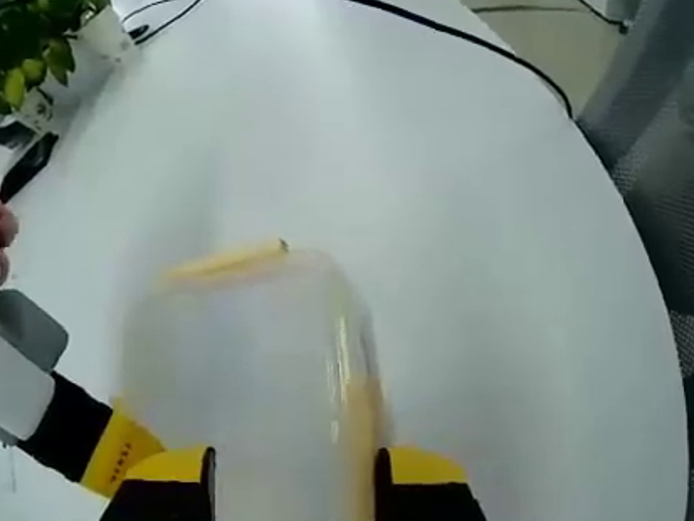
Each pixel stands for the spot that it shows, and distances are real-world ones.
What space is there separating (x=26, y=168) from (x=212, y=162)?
44.7cm

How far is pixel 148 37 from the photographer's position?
0.491m

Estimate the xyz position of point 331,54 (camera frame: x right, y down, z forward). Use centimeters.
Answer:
(-0.8, -20.4, 31.0)

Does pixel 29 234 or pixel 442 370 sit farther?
pixel 29 234

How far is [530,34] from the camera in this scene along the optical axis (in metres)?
1.538

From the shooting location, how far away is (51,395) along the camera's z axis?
0.209 feet

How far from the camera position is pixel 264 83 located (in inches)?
12.30

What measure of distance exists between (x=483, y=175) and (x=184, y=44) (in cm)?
46.4

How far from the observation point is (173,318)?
0.729ft

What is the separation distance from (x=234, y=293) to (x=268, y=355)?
0.049 metres

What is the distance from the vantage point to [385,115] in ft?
0.846

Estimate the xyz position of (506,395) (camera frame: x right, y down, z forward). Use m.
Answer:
(0.085, 0.067, 0.162)

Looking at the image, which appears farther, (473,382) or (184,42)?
(184,42)

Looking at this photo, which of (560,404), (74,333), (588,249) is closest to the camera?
(560,404)

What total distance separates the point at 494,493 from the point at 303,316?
0.147 m

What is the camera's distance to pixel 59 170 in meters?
0.369

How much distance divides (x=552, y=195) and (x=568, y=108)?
98 millimetres

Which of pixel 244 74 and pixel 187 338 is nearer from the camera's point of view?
pixel 187 338

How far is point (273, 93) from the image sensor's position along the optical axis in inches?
11.87

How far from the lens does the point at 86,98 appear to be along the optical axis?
0.438 metres

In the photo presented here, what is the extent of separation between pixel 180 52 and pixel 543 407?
1.845ft

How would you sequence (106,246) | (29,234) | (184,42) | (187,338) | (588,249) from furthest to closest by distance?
(184,42) > (29,234) > (106,246) > (187,338) > (588,249)

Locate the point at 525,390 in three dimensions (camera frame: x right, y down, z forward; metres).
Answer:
(0.096, 0.065, 0.161)
